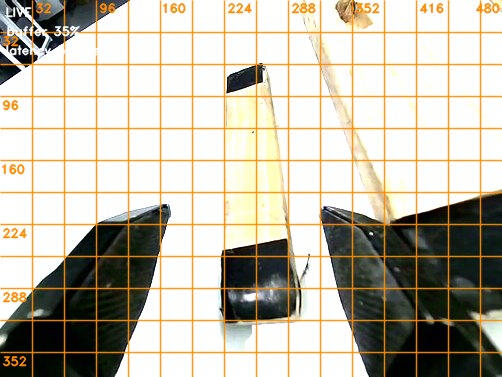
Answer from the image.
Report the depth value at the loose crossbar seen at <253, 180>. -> 12 centimeters
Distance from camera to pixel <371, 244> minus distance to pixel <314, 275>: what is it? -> -3 centimeters
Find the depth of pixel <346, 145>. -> 12 centimeters
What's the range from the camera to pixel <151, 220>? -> 8 centimeters
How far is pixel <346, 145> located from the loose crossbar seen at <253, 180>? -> 5 centimeters
